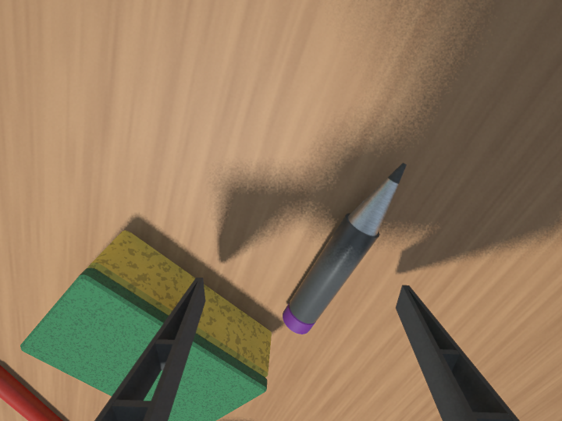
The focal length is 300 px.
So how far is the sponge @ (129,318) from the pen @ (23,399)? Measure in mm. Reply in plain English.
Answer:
Estimated: 152 millimeters.
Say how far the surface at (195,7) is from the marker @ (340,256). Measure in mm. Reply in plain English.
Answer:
Roughly 99 millimeters.
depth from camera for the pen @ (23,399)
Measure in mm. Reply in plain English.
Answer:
190 millimeters from the camera.
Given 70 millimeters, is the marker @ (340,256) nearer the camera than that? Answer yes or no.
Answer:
No
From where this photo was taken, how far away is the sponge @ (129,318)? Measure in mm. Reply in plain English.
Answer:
Maybe 114 millimeters.
